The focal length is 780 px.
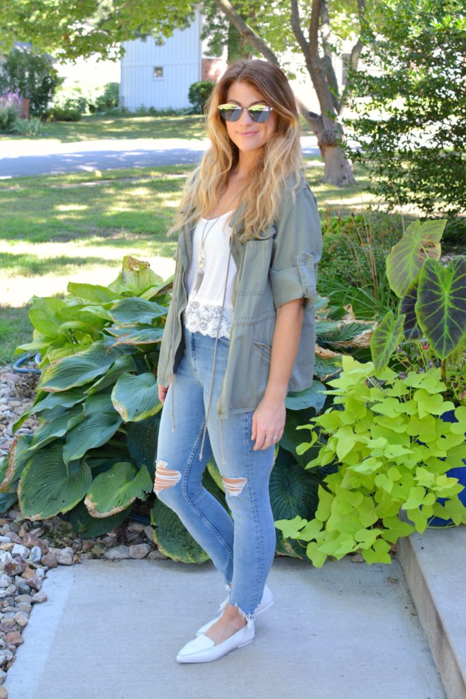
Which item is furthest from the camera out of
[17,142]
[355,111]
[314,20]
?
[17,142]

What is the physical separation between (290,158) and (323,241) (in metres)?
3.94

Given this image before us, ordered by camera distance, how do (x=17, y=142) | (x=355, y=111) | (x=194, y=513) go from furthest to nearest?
(x=17, y=142), (x=355, y=111), (x=194, y=513)

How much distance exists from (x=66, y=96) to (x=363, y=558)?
95.4 ft

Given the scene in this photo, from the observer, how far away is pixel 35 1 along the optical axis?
12492mm

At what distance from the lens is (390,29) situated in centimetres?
688

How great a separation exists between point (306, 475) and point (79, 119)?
87.4 feet

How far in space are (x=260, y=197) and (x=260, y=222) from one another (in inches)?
2.8

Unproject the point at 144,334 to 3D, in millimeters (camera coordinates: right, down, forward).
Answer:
(-398, -66, 3512)

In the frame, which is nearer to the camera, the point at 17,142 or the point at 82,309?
the point at 82,309

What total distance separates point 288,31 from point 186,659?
15440 millimetres

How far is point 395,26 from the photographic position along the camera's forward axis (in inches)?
267

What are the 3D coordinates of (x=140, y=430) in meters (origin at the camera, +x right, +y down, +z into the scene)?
(-0.41, 0.35, 3.39)

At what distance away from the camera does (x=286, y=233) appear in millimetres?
2066

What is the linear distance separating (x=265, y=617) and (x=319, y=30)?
13.4 metres

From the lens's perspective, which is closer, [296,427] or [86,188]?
[296,427]

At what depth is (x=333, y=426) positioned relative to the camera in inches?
118

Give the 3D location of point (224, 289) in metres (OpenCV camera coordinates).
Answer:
(-0.02, -0.17, 2.17)

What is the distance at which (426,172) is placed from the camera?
7.15 metres

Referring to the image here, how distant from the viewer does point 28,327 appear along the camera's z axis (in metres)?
5.87

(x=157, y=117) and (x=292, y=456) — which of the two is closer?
(x=292, y=456)

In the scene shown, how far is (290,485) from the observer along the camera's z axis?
3.32 meters

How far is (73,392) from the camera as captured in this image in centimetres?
364
